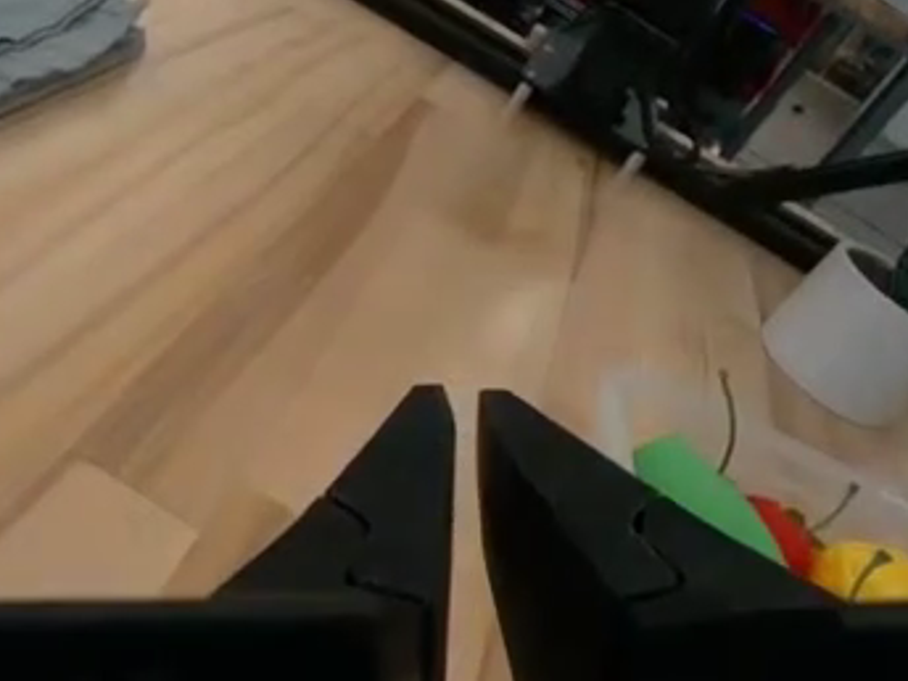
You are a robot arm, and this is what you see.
| left-right and up-down from the gripper's centerline to the yellow toy fruit | Right 6 inches, then down 6 inches. |
| estimated depth of the yellow toy fruit | 12 inches. |
